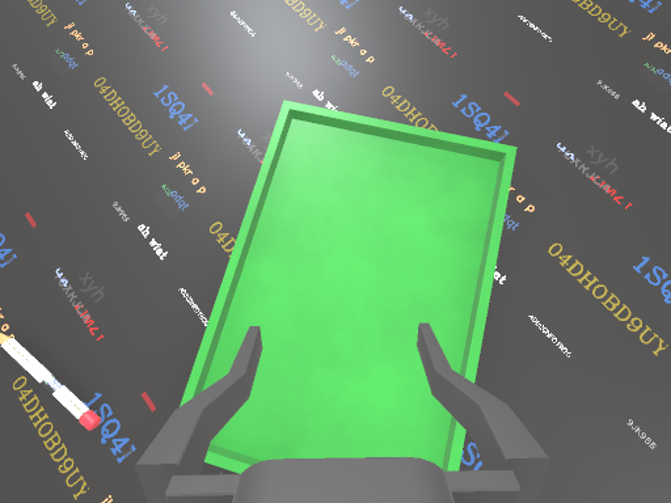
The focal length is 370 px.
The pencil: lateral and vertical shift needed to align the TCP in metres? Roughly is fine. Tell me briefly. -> It needs 0.18 meters to the left and 0.07 meters down.
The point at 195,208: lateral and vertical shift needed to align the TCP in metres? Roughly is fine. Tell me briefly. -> It needs 0.10 meters to the left and 0.02 meters up.
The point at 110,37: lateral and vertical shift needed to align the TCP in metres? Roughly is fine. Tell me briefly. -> It needs 0.19 meters to the left and 0.14 meters up.
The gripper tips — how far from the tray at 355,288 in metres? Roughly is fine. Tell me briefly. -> It's 0.08 meters.
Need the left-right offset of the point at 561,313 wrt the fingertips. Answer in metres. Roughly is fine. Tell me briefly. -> Something like 0.14 meters to the right.
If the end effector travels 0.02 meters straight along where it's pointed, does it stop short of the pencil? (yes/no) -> yes
